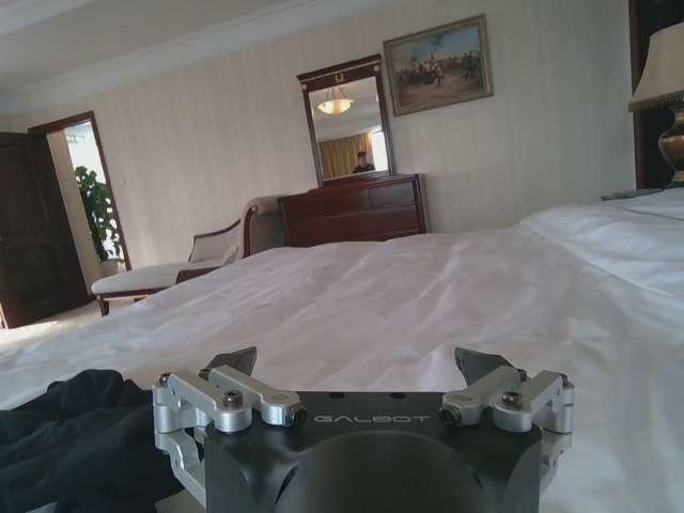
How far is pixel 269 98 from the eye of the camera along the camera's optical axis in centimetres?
378.4

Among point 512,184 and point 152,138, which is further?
point 152,138

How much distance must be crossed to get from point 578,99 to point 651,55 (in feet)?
4.14

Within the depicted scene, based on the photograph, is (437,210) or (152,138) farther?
(152,138)

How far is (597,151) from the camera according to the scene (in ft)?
10.37

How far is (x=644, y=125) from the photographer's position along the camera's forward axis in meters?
2.92

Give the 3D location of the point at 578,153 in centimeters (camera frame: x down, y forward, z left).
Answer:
(-81.5, 319.9, -185.1)

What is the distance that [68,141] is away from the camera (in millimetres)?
4650

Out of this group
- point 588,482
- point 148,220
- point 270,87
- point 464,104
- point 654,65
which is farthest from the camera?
point 148,220

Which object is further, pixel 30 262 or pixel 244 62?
pixel 30 262

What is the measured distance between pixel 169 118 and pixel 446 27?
267.5cm

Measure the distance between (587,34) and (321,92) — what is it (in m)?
2.06

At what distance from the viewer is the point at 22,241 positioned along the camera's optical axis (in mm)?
4368

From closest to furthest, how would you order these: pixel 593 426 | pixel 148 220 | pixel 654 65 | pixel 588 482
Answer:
pixel 588 482
pixel 593 426
pixel 654 65
pixel 148 220

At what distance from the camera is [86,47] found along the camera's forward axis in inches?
146.18

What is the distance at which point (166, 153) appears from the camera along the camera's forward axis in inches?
164.52

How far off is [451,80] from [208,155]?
2.32m

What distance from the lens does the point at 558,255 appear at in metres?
0.98

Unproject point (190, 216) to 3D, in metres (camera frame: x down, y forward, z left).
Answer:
(-0.435, 4.241, 1.491)

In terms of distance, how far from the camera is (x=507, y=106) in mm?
3275

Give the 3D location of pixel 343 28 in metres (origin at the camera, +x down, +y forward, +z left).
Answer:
(-1.938, 3.493, -0.048)

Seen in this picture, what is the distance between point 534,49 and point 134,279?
378.5 cm

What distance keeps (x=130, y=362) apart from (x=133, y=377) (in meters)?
0.07
